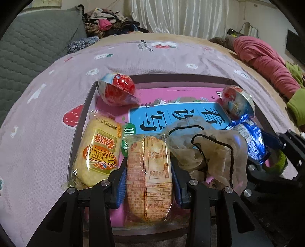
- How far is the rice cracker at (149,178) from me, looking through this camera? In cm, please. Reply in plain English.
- The z-distance from the camera to the rice cracker at (149,178) is 9.0 cm.
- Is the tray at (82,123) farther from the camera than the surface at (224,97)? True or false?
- False.
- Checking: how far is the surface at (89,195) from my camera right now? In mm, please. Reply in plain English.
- From where the picture was taken, the surface at (89,195) is about 65 mm away.
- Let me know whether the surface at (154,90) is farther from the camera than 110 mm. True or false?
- True.
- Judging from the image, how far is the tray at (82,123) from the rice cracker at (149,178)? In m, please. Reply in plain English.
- The distance separating the tray at (82,123) and the rice cracker at (149,178) is roughly 0.111 m.
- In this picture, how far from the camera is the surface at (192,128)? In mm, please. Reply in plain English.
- In this image, the depth of the surface at (192,128) is roughly 111 mm.
